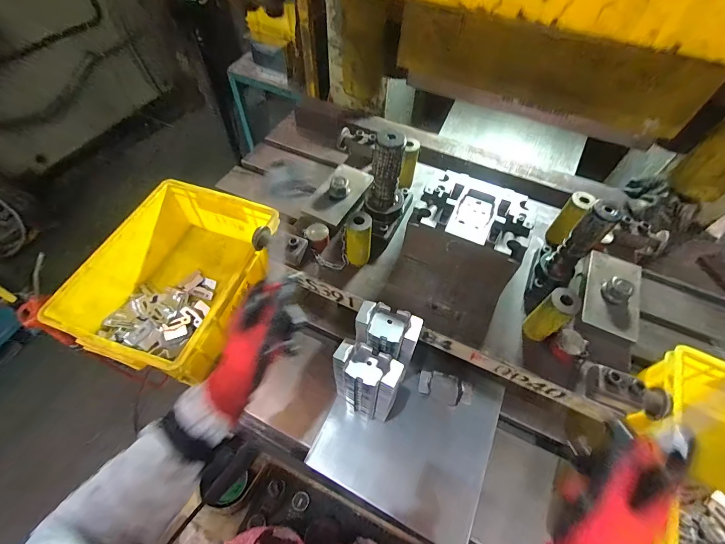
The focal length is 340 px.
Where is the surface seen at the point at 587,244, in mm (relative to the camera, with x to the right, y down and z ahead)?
(317, -39, 485)

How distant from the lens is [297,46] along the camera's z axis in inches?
46.28

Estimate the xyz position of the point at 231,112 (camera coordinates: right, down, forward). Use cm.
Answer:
(-72.2, -87.7, 189.1)

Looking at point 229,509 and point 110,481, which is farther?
point 229,509

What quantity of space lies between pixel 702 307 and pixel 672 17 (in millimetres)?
849

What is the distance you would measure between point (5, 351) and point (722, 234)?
3.310 m

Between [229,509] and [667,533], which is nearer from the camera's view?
[667,533]

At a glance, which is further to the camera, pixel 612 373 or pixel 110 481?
pixel 612 373

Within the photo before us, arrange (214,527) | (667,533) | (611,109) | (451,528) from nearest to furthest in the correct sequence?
(611,109)
(667,533)
(451,528)
(214,527)

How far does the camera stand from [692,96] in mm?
246

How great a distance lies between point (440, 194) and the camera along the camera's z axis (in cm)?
55.3

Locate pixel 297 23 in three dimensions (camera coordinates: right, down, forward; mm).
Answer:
(-212, -810, 1121)

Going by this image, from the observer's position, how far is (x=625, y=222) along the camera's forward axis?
2.047ft

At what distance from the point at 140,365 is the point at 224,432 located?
0.261m

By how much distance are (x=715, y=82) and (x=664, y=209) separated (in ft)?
2.170

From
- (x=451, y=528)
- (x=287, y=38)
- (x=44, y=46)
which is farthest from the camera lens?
(x=44, y=46)

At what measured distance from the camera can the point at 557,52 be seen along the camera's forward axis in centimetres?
26.5

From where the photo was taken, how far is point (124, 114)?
7.516 feet

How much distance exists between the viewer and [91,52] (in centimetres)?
199.7

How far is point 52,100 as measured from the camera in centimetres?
203.8

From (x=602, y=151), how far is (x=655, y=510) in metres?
1.073

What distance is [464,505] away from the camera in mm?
518

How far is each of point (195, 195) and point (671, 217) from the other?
1.021 m
